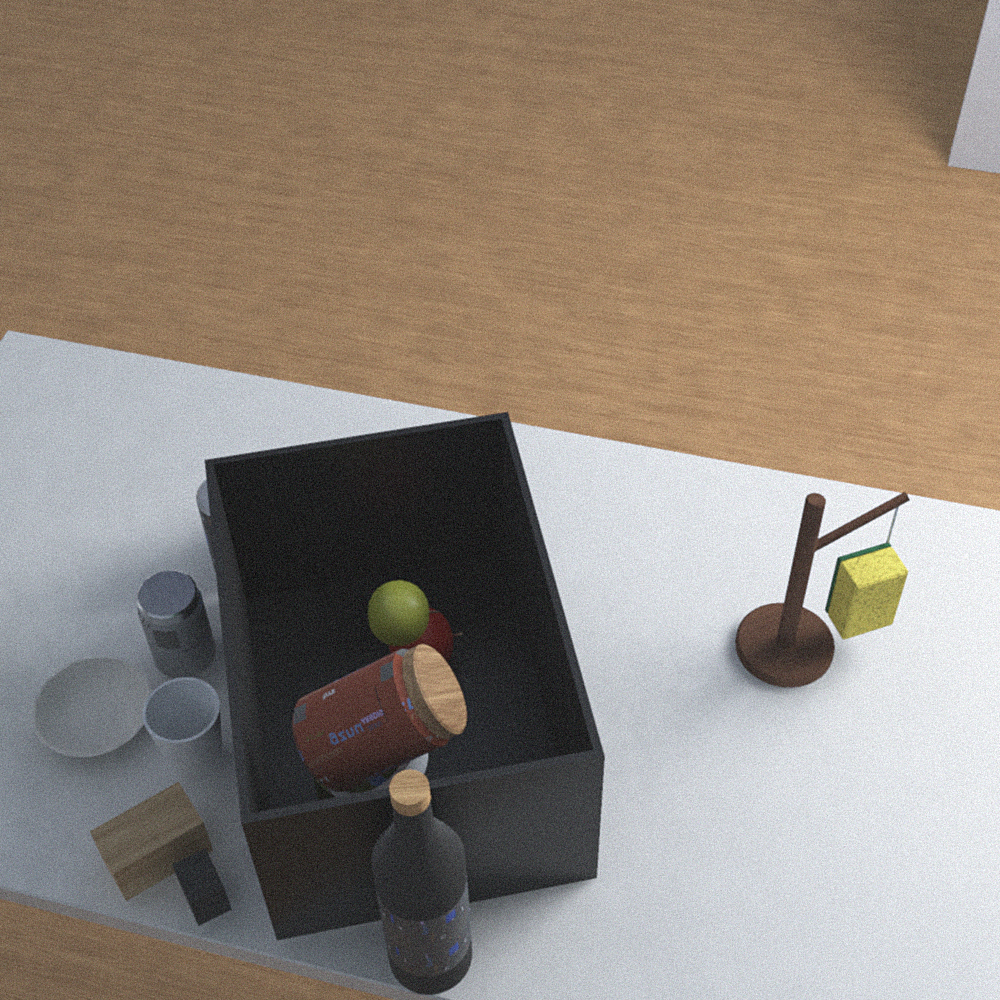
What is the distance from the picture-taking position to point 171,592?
4.991ft

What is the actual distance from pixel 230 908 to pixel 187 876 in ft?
0.186

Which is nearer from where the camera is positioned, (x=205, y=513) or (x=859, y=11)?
(x=205, y=513)

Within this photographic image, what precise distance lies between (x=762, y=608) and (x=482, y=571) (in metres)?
0.301

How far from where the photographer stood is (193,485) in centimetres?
175.7

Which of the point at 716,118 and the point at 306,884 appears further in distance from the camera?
the point at 716,118

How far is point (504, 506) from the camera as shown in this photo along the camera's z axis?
1614 mm

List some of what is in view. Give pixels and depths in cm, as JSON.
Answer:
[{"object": "jar", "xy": [378, 718], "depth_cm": 127.4}]

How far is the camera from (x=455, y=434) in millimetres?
1518

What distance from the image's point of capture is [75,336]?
3070 millimetres

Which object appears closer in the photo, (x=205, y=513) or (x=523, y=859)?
(x=523, y=859)

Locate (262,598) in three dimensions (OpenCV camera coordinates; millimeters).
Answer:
(-255, 106, 1647)

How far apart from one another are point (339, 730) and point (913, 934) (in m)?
0.558

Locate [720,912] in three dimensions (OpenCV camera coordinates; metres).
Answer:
(0.202, 0.379, 1.410)

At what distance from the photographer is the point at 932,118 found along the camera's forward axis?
3.479m

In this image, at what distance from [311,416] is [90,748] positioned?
49.1cm

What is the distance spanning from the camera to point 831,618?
5.117 ft

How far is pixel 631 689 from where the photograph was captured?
1.568m
